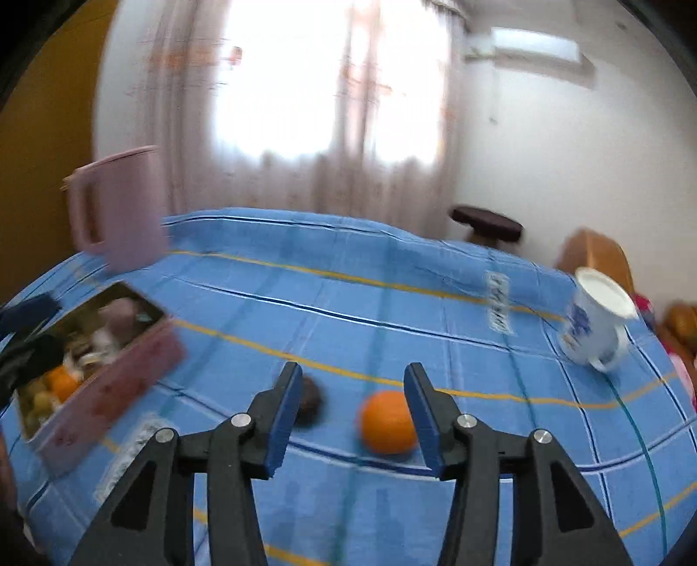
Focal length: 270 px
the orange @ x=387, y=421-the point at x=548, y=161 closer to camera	the orange @ x=387, y=421
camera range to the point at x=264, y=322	10.9in
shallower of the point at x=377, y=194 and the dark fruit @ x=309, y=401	the dark fruit @ x=309, y=401
